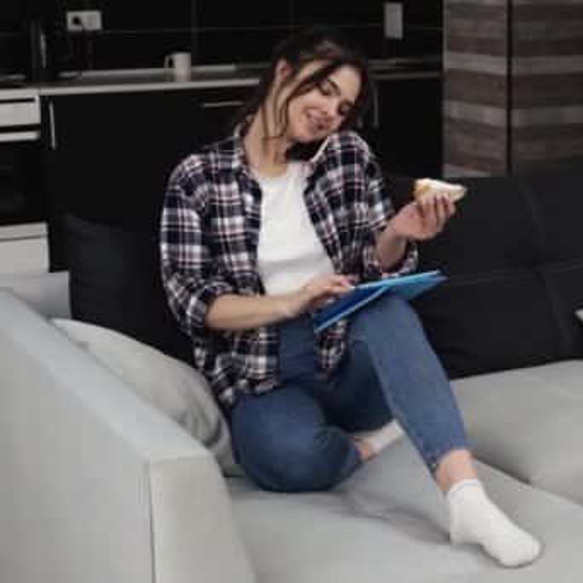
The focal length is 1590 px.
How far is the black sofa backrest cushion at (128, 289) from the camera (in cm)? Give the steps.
Edge pixels: (67, 215), (191, 363)
Actual span ≈ 37.3 cm
Apparent span = √((191 − 67)² + (363 − 215)²) = 193 px
Distance from the camera = focal length × actual span ÷ apparent span = 1590 × 37.3 ÷ 193 = 307.3 cm
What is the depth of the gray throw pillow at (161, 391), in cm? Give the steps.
Edge pixels: (62, 318), (242, 474)
Actual span ≈ 43.0 cm
Apparent span = √((242 − 62)² + (474 − 318)²) = 238 px
Distance from the camera = focal length × actual span ÷ apparent span = 1590 × 43.0 ÷ 238 = 287.3 cm
